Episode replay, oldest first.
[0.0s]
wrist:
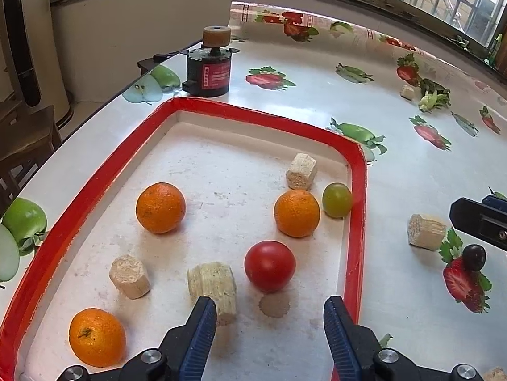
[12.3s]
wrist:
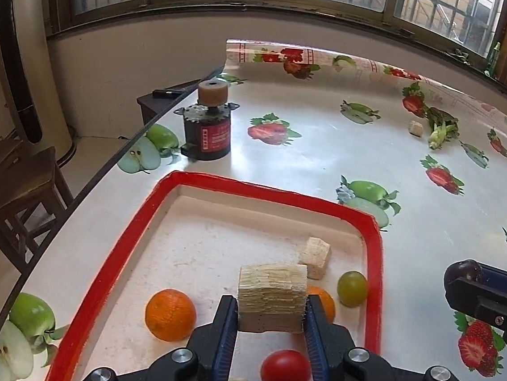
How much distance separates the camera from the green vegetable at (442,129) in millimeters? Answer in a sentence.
That's 411 mm.

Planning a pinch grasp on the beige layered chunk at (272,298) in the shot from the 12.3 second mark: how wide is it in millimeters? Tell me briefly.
27 mm

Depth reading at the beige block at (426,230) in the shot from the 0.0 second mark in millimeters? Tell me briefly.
Close to 210 mm.

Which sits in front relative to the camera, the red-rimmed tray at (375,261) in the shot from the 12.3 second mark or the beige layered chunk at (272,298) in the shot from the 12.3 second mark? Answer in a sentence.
The beige layered chunk is in front.

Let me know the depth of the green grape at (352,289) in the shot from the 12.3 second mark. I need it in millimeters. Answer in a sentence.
It's about 198 mm away.

